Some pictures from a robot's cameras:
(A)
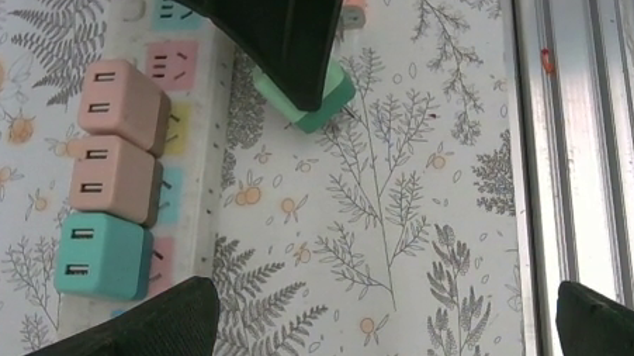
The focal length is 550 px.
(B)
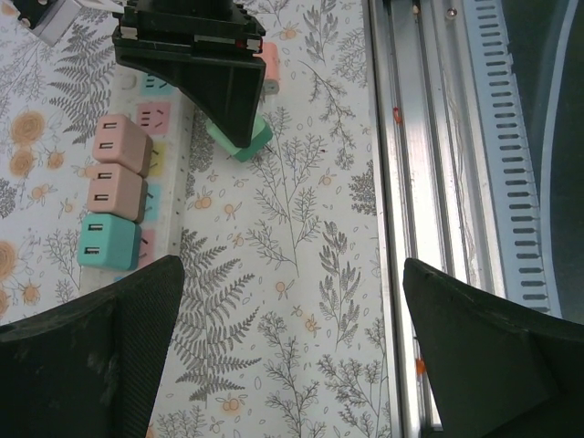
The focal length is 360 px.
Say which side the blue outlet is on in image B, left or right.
Left.

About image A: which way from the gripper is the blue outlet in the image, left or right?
Left.

